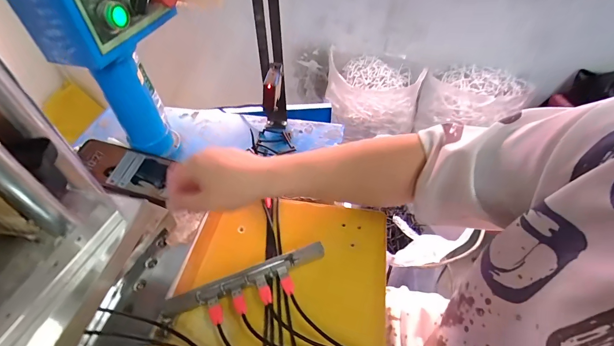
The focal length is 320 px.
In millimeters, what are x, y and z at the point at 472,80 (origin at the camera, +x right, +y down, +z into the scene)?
(552, -311, 1057)

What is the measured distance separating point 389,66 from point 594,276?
1035 mm

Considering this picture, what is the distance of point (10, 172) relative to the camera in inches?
9.79

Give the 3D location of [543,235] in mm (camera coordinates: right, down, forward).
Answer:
(208, 55, 279)

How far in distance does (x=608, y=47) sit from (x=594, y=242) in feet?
4.184

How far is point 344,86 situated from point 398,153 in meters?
0.682

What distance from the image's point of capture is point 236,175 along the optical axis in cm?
35.8

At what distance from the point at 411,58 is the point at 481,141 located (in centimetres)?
93.1

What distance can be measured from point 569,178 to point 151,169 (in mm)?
513

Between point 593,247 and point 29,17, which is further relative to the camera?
point 29,17

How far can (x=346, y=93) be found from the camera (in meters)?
1.058

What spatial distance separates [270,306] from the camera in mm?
357

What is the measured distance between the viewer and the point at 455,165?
35.1 centimetres

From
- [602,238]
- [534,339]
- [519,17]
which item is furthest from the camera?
[519,17]

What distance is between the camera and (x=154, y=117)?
503 mm

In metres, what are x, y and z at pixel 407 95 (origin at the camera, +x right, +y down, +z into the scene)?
(0.330, -0.254, 1.037)

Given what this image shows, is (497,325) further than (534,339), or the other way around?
(497,325)

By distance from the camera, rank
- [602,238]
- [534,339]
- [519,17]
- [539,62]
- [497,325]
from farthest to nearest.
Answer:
[539,62], [519,17], [497,325], [534,339], [602,238]

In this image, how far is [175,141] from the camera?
21.60 inches

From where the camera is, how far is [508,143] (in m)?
0.319

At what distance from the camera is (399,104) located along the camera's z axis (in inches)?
41.30

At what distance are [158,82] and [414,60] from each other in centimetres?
90.7

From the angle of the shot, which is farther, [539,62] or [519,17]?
[539,62]
